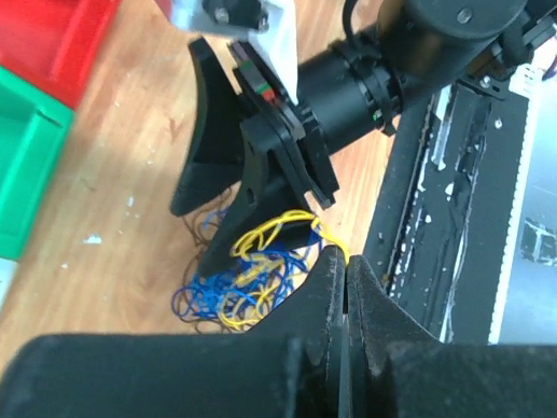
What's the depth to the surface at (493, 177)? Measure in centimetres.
49
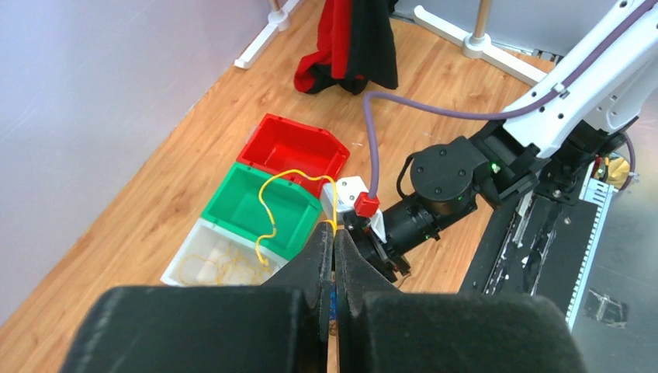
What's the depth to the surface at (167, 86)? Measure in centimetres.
73
